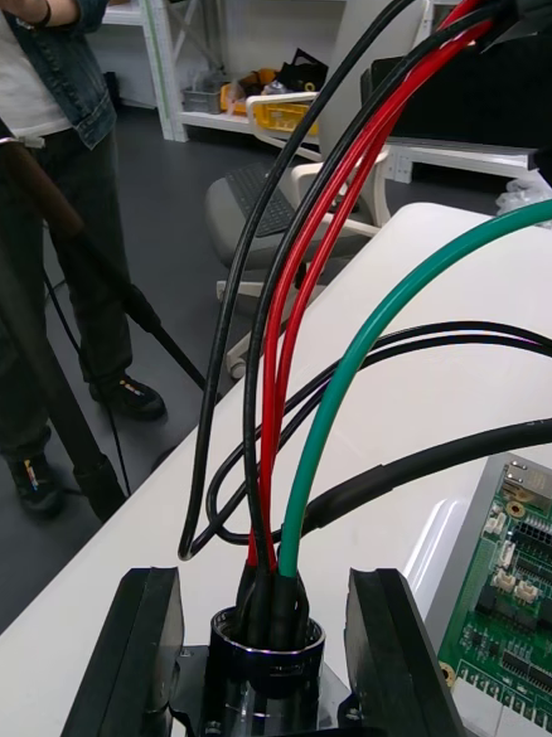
Compare the depth of the spot at (86,484) and the spot at (280,126); which is closer to the camera?
the spot at (86,484)
Compare the depth of the spot at (280,96) and the spot at (352,92); which is closer to the camera?
the spot at (352,92)
Compare the depth of the spot at (6,51) and the spot at (135,66); which is closer to the camera?
the spot at (6,51)
Estimate depth: the spot at (305,15).
2.90 m
Distance from the spot at (305,15) to the spot at (280,96)?
0.65 m
